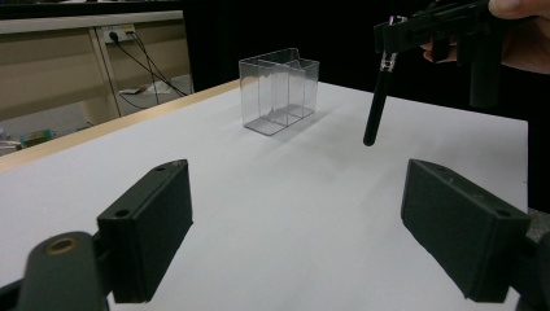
Operator: Depth estimate for the surface at (149, 213), please. Use m.
Robot: Roughly 0.069 m.
Operator: Please determine whether the surface at (71, 43) is closer to the camera than the surface at (327, 191). Yes or no?
Robot: No
Operator: I'd like the distance from the camera to the surface at (375, 105). Use m.
Robot: It's 0.267 m away.
Operator: What distance is the surface at (397, 52) from the camera at, in m?
Robot: Approximately 0.241 m.
Operator: So how far away from us is the surface at (510, 139) in this picture, in m?
Robot: About 0.426 m from the camera.
Operator: What's the straight distance from the surface at (149, 213) over to the surface at (375, 105), in m?
Robot: It's about 0.243 m.
Operator: Give me the depth of the surface at (498, 185). Use m.
Robot: That's 0.324 m.
